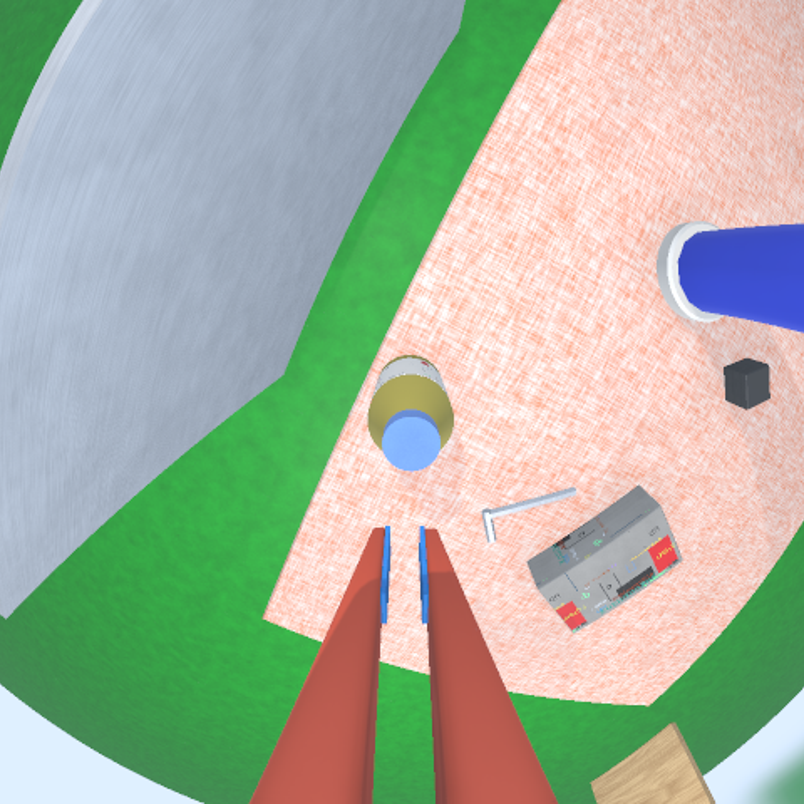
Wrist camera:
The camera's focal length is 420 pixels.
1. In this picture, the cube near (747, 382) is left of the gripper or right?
I'd say right.
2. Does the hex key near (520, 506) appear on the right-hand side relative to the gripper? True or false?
true
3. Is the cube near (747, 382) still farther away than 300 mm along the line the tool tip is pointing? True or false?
false
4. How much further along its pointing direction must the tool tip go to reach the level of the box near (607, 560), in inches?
7.1 in in the pointing direction.
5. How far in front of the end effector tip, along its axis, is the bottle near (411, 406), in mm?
The bottle near (411, 406): 118 mm.
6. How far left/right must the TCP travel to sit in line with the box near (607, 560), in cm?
Maybe 18.0 cm right.
